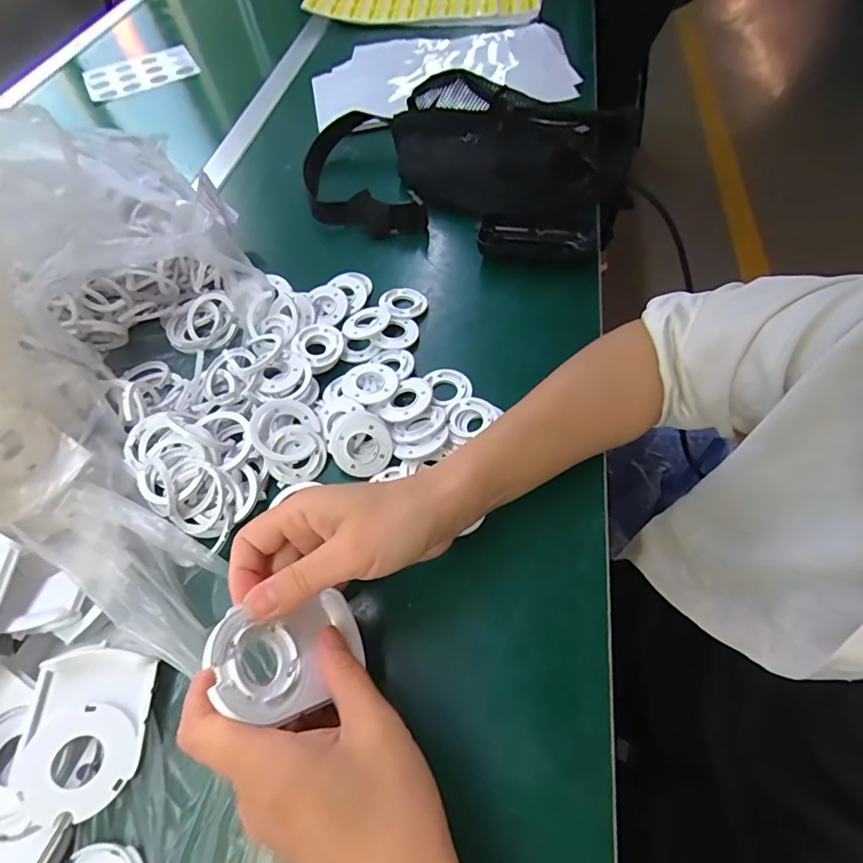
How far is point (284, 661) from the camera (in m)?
0.236
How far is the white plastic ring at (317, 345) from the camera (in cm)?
41.8
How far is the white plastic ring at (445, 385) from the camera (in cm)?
39.7
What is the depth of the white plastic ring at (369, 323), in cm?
43.3
